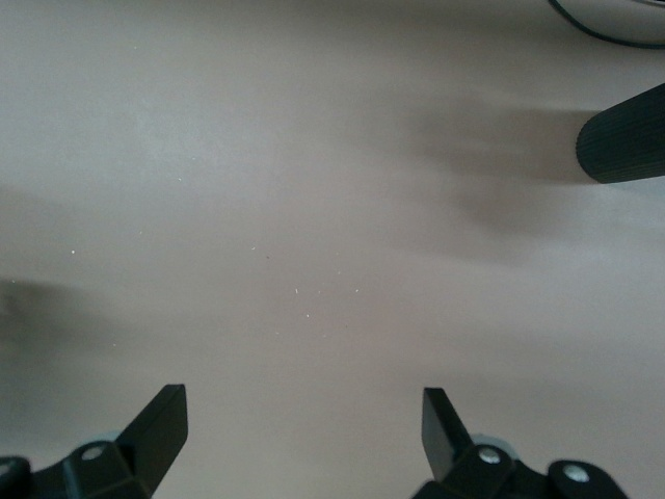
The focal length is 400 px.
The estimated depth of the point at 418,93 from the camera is 538 mm.
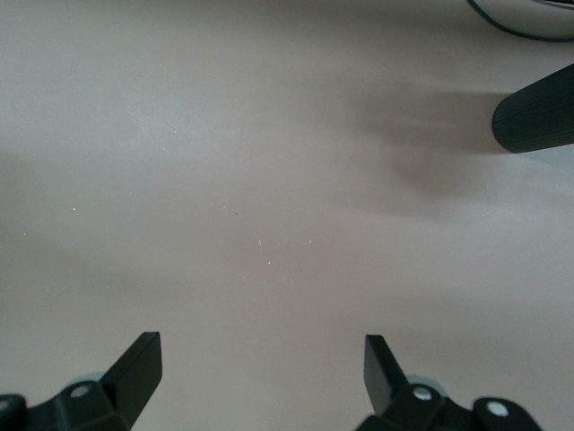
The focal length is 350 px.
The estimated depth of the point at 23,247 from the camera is 615 mm.
